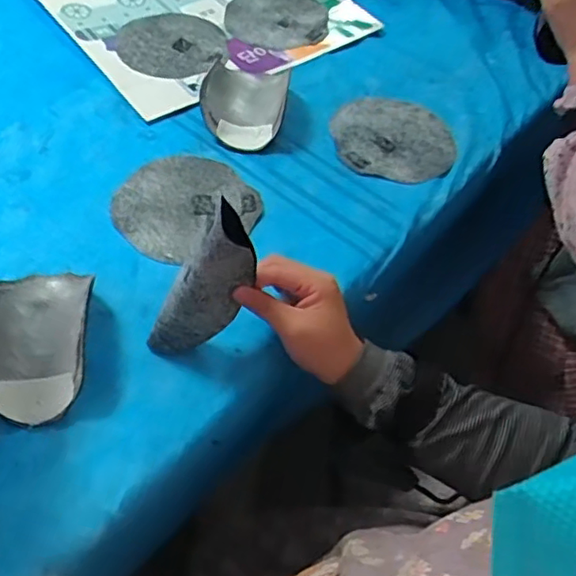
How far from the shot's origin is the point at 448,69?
0.847 meters

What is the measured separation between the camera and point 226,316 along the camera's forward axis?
498 mm

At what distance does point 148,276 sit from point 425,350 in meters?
0.525

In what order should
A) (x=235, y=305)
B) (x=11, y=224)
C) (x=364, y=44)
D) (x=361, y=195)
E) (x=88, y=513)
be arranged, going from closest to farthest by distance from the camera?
(x=88, y=513) → (x=235, y=305) → (x=11, y=224) → (x=361, y=195) → (x=364, y=44)

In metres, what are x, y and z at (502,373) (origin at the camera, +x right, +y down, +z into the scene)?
(0.326, 0.129, 0.932)

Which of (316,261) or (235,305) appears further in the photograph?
(316,261)

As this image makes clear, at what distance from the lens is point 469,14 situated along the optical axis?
0.933 meters

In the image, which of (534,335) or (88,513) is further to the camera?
(534,335)

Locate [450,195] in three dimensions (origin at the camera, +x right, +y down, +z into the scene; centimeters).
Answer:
(18.7, -10.6, 69.5)

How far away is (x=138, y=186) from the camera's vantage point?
0.637 metres

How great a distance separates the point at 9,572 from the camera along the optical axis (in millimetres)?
405

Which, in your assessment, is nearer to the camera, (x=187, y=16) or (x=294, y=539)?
(x=294, y=539)

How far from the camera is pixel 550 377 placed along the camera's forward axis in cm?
91.0

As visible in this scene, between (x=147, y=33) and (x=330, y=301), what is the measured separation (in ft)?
1.774

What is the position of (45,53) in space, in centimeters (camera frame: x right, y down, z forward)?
(-31.1, -30.1, 74.9)

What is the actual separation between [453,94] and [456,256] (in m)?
0.220

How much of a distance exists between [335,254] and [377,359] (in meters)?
0.151

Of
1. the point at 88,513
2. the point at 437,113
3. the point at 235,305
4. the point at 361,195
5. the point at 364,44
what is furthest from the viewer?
the point at 364,44

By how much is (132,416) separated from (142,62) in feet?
1.622

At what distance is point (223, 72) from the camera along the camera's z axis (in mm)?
745

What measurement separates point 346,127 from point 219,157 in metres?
0.168

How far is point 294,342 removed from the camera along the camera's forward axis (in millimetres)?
496

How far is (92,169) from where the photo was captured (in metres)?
0.646
